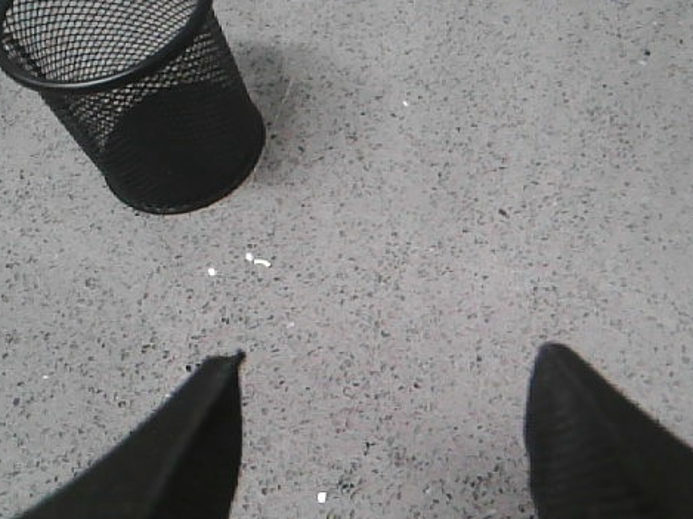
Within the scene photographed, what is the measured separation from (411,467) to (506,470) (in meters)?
0.035

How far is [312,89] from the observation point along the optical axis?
0.376m

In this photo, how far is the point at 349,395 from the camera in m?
0.297

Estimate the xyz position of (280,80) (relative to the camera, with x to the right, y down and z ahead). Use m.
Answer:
(-0.035, -0.095, 0.382)

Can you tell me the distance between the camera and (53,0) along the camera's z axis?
0.312 meters

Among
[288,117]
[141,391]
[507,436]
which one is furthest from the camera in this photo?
[288,117]

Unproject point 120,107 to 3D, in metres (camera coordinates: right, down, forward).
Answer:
(-0.087, -0.059, 0.281)

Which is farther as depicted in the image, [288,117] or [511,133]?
[288,117]

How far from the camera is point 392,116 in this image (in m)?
0.360

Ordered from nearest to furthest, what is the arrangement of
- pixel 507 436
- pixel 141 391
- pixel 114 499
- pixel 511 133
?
pixel 114 499 → pixel 507 436 → pixel 141 391 → pixel 511 133

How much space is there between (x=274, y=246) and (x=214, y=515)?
24.0 centimetres

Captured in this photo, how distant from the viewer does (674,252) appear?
0.994 feet

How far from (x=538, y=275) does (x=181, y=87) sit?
16.7 centimetres

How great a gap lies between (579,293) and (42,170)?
0.884 feet

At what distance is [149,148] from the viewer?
310mm

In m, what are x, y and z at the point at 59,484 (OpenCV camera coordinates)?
(-0.111, 0.087, 0.299)

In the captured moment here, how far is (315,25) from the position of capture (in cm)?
39.7

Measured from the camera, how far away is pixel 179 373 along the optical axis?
12.31 inches

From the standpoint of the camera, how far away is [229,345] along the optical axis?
31.5 centimetres

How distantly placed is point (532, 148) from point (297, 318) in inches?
5.37

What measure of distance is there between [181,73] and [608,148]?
0.195 meters

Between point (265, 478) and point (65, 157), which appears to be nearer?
point (265, 478)
